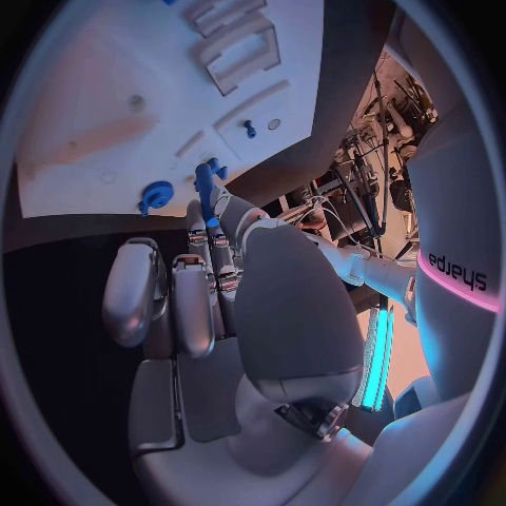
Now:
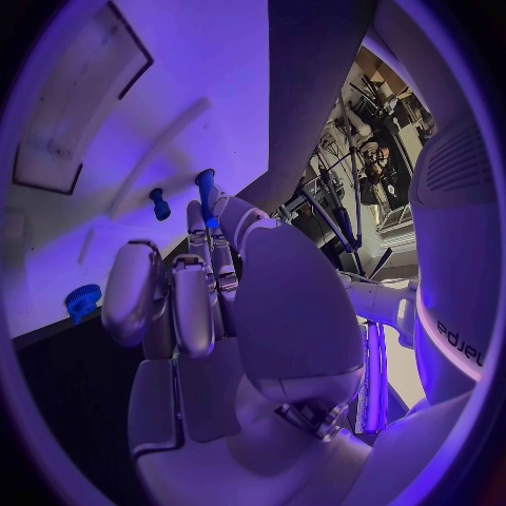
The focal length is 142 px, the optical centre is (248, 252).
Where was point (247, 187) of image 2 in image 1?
[293, 145]
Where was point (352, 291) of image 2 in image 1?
[368, 263]
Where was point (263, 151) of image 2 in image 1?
[309, 119]
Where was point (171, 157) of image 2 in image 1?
[262, 105]
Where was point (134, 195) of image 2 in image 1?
[236, 118]
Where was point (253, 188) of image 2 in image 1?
[297, 147]
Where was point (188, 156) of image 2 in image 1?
[270, 107]
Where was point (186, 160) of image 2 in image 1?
[268, 109]
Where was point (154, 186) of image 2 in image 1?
[248, 118]
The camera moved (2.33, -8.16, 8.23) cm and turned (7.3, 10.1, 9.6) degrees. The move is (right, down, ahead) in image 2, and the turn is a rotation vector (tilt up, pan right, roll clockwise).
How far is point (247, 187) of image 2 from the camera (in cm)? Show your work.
In image 1: (293, 145)
Lens distortion: too large to triangulate
Depth ≈ 23.9 cm
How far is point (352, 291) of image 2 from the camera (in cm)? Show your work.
In image 1: (368, 263)
Lens distortion: too large to triangulate
Depth ≈ 36.2 cm
